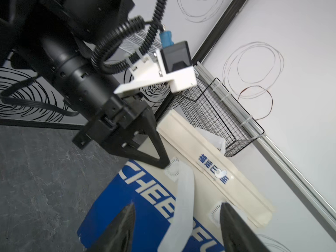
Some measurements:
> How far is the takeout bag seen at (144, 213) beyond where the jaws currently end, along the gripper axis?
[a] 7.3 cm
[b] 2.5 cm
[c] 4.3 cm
[a]
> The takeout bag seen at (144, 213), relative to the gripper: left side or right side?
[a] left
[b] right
[a]
